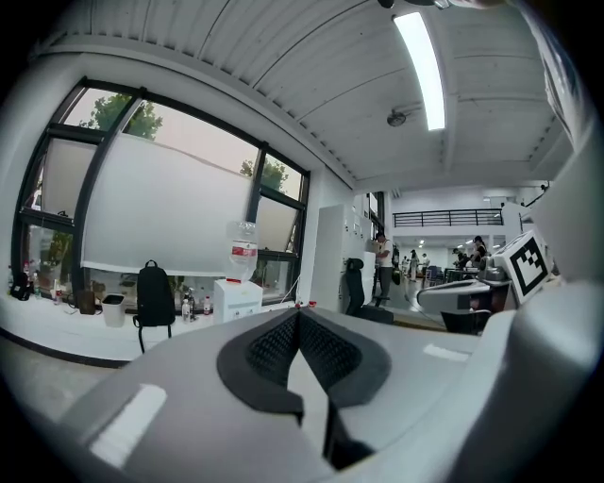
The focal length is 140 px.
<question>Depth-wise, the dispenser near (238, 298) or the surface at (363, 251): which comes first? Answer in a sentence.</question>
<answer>That would be the dispenser near (238, 298).</answer>
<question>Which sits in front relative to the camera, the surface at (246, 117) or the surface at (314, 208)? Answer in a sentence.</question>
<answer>The surface at (246, 117) is closer.</answer>
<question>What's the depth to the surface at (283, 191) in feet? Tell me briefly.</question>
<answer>Maybe 6.8 ft.</answer>
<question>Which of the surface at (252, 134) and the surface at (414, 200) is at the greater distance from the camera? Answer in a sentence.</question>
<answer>The surface at (414, 200) lies farther out.</answer>
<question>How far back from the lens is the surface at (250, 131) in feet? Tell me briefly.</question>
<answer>5.0 ft.</answer>
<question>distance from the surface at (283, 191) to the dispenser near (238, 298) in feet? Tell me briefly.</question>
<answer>Around 5.4 ft, point to point.</answer>
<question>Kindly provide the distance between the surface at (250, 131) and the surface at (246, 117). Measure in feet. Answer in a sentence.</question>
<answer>I'd say 0.7 ft.</answer>
